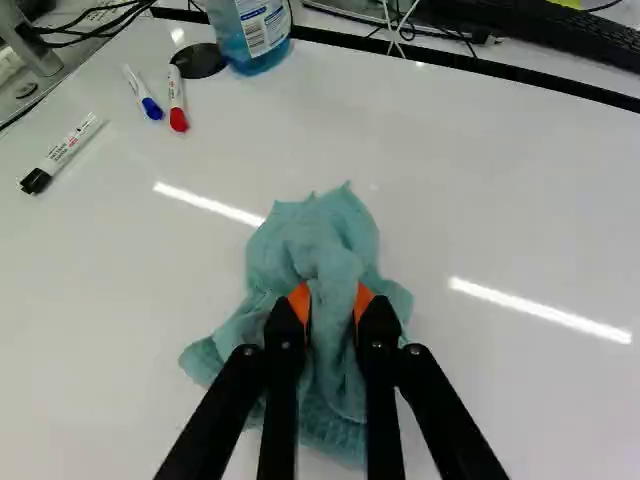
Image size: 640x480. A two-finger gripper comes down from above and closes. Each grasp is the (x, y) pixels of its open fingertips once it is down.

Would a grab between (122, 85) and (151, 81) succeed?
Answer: Yes

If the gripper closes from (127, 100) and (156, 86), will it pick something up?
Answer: Yes

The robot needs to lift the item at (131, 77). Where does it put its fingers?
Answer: [[128, 98], [155, 87]]

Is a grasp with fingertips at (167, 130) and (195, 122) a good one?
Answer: No

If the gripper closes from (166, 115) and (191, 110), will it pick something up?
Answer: Yes

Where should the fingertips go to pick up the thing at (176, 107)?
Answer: [[165, 101], [191, 95]]

